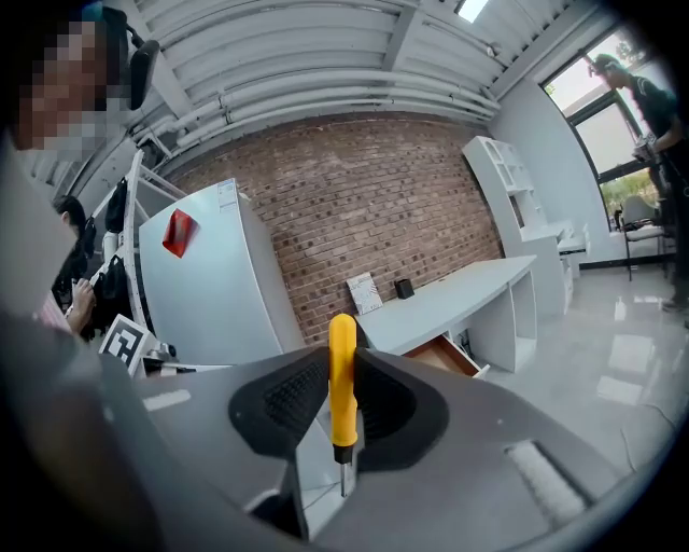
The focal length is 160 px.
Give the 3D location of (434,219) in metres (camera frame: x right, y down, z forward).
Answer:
(0.787, -0.447, 1.284)

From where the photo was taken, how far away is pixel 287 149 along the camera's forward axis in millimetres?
1151

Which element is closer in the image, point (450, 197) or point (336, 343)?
point (336, 343)

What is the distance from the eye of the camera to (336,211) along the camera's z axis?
46.27 inches

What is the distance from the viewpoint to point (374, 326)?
0.822 meters

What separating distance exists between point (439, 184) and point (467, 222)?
46.3cm

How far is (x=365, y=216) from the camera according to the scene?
1203 mm

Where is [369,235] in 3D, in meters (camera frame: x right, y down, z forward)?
(0.187, -0.262, 1.198)

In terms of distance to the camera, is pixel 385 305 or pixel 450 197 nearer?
pixel 385 305

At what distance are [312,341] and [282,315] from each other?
19.86 inches

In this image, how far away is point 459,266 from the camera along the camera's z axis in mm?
1289

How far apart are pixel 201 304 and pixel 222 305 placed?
8.6cm

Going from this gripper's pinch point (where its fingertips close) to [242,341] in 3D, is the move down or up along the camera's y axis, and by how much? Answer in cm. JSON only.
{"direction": "down", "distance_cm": 18.7}

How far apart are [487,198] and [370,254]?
1.486 metres

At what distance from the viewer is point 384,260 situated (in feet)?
3.942

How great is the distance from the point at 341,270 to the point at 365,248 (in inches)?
9.46

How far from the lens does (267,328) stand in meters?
0.485

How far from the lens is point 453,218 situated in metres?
1.317

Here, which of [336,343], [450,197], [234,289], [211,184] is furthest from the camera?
[450,197]

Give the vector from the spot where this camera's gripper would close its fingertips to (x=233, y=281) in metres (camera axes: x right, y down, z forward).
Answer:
(-0.366, -0.014, 0.367)

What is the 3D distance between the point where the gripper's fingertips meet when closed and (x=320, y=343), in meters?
1.117

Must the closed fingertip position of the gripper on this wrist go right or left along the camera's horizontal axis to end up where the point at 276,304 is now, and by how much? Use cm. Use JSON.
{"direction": "left", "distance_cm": 28.6}

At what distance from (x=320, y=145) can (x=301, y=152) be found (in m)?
0.178

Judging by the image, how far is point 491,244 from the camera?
1.370 meters

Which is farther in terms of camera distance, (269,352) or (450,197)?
(450,197)

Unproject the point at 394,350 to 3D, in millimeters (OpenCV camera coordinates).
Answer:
(185, 303, 554)

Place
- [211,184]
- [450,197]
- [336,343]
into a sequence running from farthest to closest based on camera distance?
[450,197], [211,184], [336,343]
